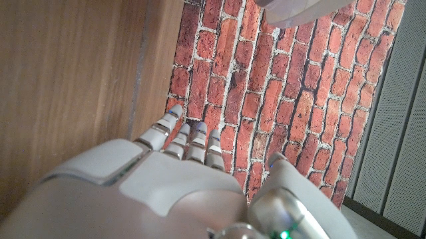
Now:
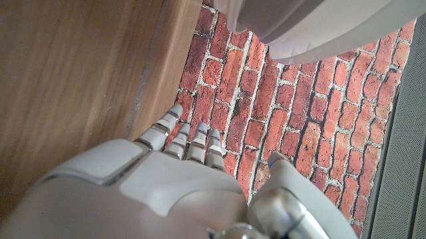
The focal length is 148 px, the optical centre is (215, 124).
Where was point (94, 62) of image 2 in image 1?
[100, 34]
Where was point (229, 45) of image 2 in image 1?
[222, 14]
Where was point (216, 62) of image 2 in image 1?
[210, 33]
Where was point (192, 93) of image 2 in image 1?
[187, 69]
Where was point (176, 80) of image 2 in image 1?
[171, 56]
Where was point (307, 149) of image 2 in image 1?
[300, 116]
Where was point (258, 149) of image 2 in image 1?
[255, 119]
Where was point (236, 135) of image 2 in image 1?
[233, 108]
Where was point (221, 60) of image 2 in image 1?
[215, 31]
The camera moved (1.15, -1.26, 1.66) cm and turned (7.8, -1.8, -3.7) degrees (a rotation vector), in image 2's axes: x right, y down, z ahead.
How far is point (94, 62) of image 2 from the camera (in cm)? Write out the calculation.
Match in image 1: (100, 34)
Lens distortion: small, but non-square pixels can throw off triangulation
Depth by eye ~ 13.5 cm
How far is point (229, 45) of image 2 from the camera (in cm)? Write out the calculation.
Match in image 1: (222, 14)
Lens distortion: small, but non-square pixels can throw off triangulation
Depth by eye ~ 53.3 cm
